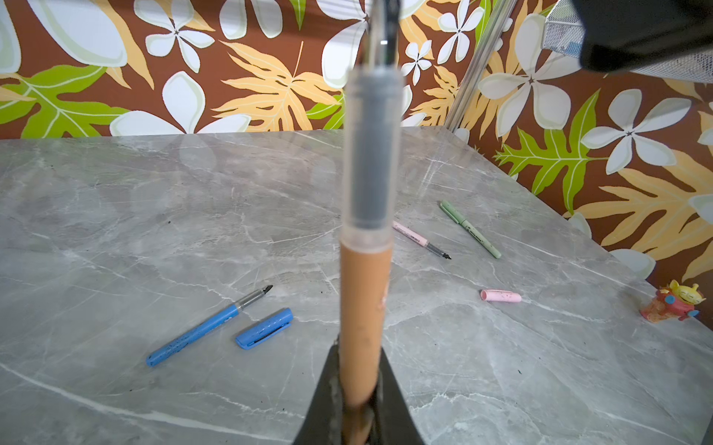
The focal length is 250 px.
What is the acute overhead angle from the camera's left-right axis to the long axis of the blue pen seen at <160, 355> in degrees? Approx. 46 degrees
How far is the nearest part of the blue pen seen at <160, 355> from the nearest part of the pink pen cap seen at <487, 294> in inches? Approx. 11.2 inches
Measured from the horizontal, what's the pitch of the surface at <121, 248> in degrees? Approx. 0 degrees
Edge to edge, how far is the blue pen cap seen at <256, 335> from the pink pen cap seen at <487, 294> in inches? Approx. 10.2 inches
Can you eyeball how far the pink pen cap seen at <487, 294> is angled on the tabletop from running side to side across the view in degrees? Approx. 2 degrees
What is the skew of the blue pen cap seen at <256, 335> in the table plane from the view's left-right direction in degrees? Approx. 36 degrees
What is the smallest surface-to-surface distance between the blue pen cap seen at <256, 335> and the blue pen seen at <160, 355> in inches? Approx. 0.9 inches
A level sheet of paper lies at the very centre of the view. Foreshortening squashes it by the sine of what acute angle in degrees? Approx. 42 degrees
